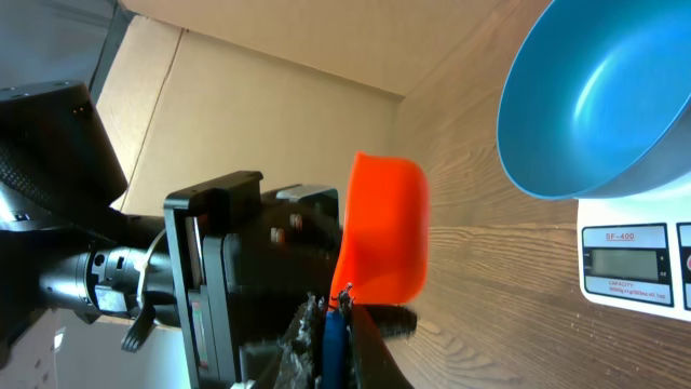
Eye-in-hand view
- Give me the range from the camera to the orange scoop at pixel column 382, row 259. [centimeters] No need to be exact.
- approx. 12 cm
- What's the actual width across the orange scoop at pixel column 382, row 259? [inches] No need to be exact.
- approx. 1 in
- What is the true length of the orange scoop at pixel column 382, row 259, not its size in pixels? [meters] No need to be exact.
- approx. 0.05 m
